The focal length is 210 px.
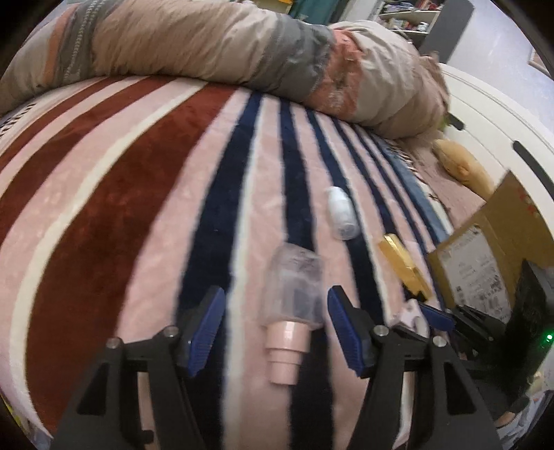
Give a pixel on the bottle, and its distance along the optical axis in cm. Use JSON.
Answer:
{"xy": [341, 213], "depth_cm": 19.9}

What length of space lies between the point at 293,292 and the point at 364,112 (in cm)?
55.3

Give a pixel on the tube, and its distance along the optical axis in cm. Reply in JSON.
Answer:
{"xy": [405, 266], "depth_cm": 19.4}

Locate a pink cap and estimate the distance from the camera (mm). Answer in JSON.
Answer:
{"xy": [287, 337], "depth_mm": 106}

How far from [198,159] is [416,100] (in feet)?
1.960

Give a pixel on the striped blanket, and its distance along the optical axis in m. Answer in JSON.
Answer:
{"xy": [138, 215], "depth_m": 0.136}

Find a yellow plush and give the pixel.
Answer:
(460, 166)

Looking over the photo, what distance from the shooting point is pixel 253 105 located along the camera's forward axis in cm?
36.2

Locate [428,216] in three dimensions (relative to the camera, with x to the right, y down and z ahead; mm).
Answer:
(298, -35, 336)

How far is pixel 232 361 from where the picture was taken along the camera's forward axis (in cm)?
10.4

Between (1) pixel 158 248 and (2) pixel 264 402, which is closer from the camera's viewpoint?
(2) pixel 264 402

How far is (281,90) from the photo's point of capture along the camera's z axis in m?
0.428

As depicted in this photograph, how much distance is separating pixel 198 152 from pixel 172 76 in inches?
14.16

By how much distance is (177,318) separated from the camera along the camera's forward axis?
0.106 metres

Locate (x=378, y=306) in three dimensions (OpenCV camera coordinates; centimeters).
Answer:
(9.2, 6.5, 16.7)

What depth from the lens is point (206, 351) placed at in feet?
0.261

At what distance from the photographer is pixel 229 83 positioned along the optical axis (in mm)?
410

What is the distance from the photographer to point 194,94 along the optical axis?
1.035 feet

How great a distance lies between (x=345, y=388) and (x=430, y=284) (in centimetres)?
18.5

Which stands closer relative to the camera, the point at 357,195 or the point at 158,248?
the point at 158,248

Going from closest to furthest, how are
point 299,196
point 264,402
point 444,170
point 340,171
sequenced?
point 264,402
point 299,196
point 340,171
point 444,170

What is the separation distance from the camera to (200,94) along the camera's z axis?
323mm
